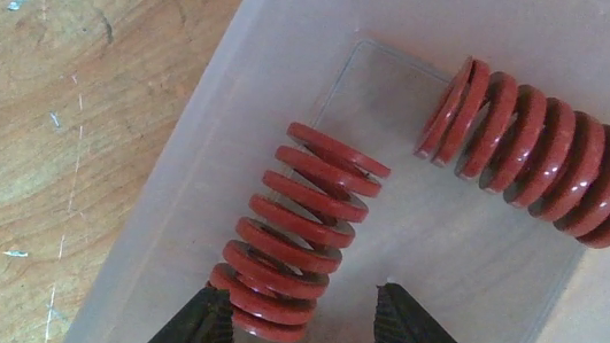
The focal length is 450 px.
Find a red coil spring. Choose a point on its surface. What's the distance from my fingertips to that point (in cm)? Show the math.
Where the fingertips would meet: pixel (304, 307), depth ≈ 9.6 cm
Red coil spring: pixel (586, 178), depth ≈ 10.2 cm
Ahead = object depth - fingertip depth = 10.2 - 9.6 = 0.6 cm
Right of the fingertips ≈ 6.5 cm
Down from the fingertips ≈ -2.7 cm
Total distance = √(ahead² + right² + down²) = √(0.6² + 6.5² + (-2.7)²) = 7.1 cm
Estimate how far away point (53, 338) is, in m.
0.15
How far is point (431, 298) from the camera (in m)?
0.14
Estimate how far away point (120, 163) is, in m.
0.15
